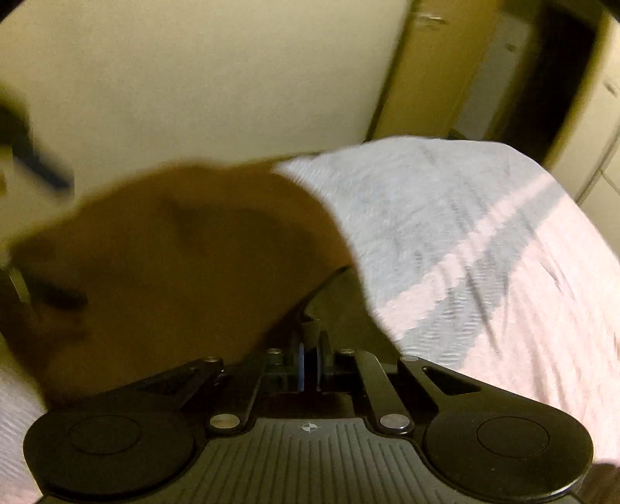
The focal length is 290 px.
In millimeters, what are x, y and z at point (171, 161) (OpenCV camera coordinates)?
(-506, -428, 976)

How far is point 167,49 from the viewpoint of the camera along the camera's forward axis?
0.649m

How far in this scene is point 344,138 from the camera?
1428 millimetres

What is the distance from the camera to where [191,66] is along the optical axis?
74.9cm

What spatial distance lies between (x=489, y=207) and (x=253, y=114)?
0.995 meters

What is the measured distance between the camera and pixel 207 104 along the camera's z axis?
0.899 m

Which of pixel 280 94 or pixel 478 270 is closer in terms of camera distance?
pixel 478 270

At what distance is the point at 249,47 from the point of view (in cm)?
81.0

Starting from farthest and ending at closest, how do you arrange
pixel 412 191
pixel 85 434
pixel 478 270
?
pixel 412 191, pixel 478 270, pixel 85 434

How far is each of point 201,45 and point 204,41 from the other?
1.8 cm

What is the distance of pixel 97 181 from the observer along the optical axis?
2.650 feet

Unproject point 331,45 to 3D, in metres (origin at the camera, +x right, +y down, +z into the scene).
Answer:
(0.120, -0.962, 0.945)

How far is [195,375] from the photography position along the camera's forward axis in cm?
7.4

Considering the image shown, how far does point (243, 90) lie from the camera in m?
0.943

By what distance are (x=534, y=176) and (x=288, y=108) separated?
997 millimetres

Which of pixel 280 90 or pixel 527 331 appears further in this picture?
pixel 280 90

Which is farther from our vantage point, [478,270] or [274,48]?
[274,48]

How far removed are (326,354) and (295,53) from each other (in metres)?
1.223

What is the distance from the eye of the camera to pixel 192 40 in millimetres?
677

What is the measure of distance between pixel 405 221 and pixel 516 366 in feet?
0.678

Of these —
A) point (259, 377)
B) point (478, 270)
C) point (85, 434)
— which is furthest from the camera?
point (478, 270)

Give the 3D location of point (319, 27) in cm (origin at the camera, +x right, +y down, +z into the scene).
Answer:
(6.4, -97.9, 85.0)

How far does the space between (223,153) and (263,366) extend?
3.928 ft
